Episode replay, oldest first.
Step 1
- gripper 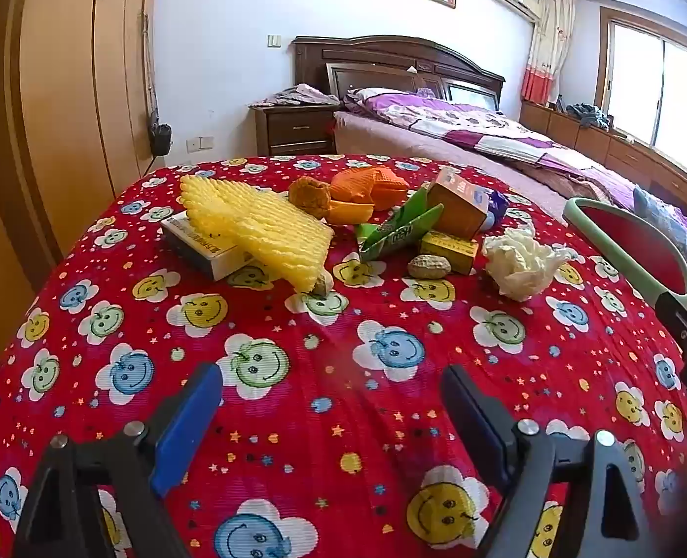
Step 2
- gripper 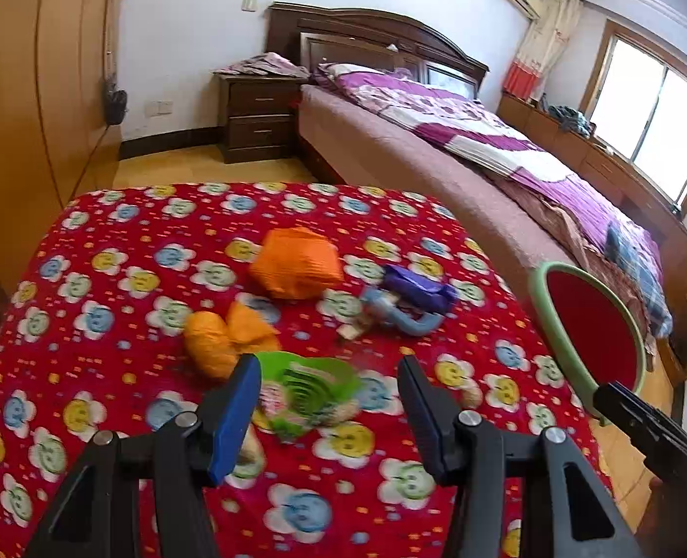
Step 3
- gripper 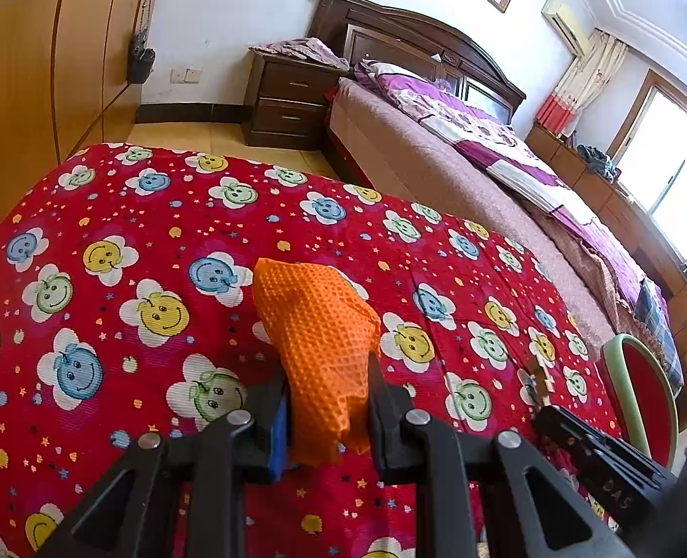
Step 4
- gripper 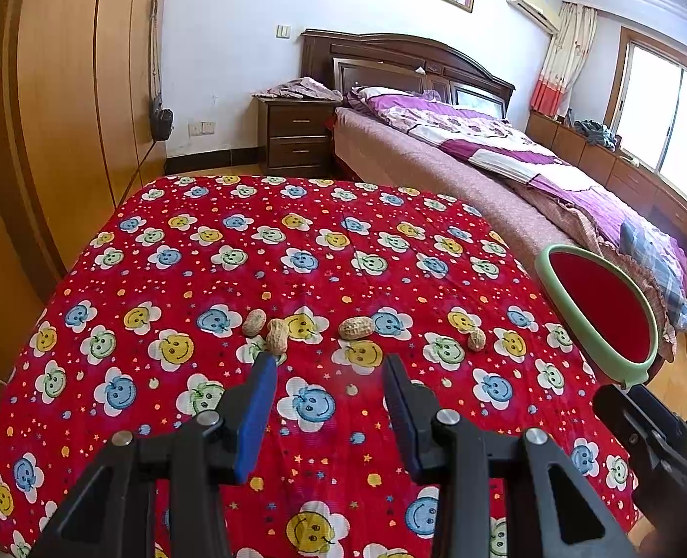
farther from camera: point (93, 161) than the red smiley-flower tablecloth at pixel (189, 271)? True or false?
true
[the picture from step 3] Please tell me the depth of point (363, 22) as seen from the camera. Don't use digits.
one hundred thirty-two centimetres
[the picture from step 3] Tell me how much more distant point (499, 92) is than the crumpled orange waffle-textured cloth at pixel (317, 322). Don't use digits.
one hundred ninety-four centimetres
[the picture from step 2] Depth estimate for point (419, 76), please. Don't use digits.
one hundred ninety-three centimetres
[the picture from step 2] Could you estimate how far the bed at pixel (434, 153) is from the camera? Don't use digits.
ninety-nine centimetres
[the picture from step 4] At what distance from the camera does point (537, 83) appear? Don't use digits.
two hundred twenty-nine centimetres
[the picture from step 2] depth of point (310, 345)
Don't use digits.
twenty-three centimetres
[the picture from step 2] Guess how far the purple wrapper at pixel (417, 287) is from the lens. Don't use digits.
twenty-seven centimetres
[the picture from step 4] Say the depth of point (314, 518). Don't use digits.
thirteen centimetres
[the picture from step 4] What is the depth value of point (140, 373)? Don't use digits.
eighteen centimetres
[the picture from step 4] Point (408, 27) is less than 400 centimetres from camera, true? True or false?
true
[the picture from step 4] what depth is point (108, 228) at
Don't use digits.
thirty-one centimetres
